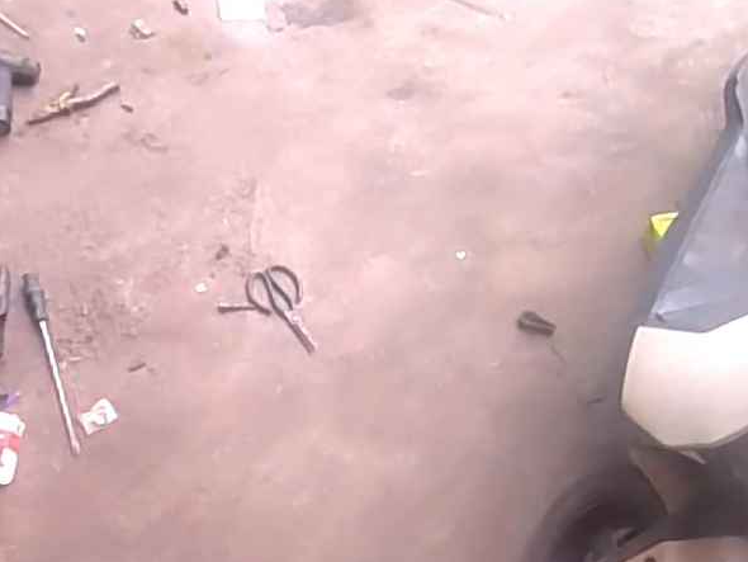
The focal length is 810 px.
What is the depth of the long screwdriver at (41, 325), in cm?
138.7
